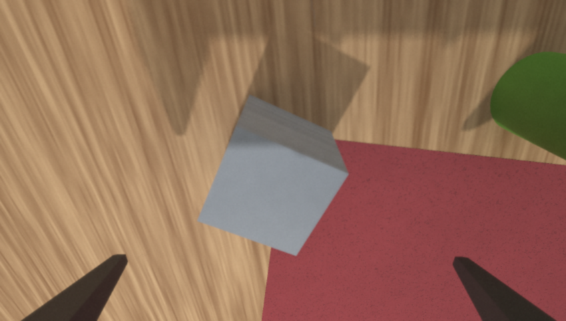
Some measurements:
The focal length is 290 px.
Q1. From where this photo was taken, how far away is pixel 451,84? Reply in plain English.
A1. About 0.112 m from the camera.

Q2. Depth estimate for the block near 274,178, please. Reply in plain English.
A2. The block near 274,178 sits about 0.088 m away.

Q3. Which one is deeper in the image, pixel 153,205 or pixel 434,57? Reply in plain English.
A3. Pixel 153,205 is further.

